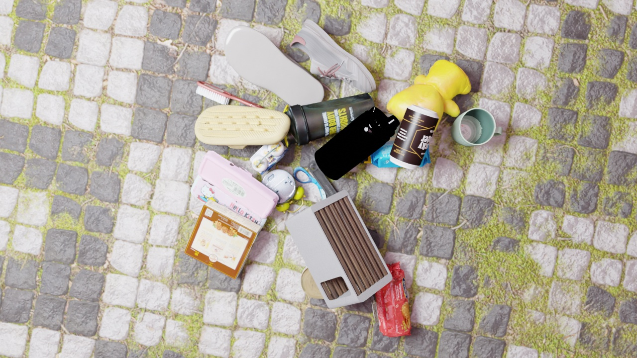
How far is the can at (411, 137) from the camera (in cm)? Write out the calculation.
Edge pixels: (425, 108), (402, 167)
True span parallel to the image plane: about 13.7 cm
Span in pixels = sqrt((425 - 402)^2 + (167 - 108)^2) = 63 px
Focal length: about 460 px
Depth = focal length * true span / span in pixels = 460 * 13.7 / 63 = 100.0 cm
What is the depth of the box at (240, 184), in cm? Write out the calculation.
Edge pixels: (198, 171), (270, 213)
True span parallel to the image plane: about 19.9 cm
Span in pixels = sqrt((270 - 198)^2 + (213 - 171)^2) = 83 px
Depth = focal length * true span / span in pixels = 460 * 19.9 / 83 = 110.3 cm
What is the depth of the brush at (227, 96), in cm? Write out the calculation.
Edge pixels: (199, 81), (262, 108)
True span parallel to the image plane: about 16.8 cm
Span in pixels = sqrt((262 - 199)^2 + (108 - 81)^2) = 69 px
Depth = focal length * true span / span in pixels = 460 * 16.8 / 69 = 112.0 cm
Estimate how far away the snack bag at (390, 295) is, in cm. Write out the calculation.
Edge pixels: (388, 264), (397, 337)
True span parallel to the image plane: about 17.3 cm
Span in pixels = sqrt((397 - 388)^2 + (337 - 264)^2) = 74 px
Depth = focal length * true span / span in pixels = 460 * 17.3 / 74 = 107.5 cm
